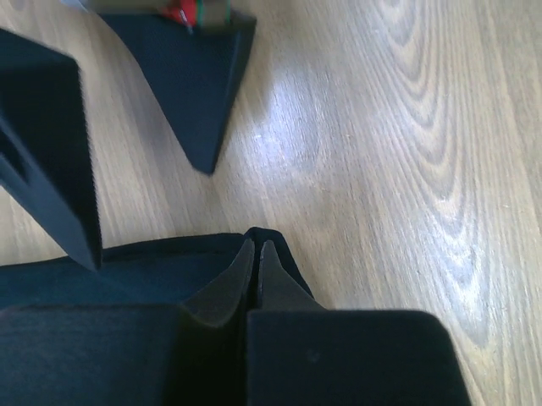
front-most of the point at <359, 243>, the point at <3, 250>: the point at <359, 243>
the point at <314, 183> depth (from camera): 0.19 metres
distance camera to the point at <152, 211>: 0.21 metres
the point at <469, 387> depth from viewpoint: 0.19 metres
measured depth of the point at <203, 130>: 0.18 metres
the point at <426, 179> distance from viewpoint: 0.18 metres
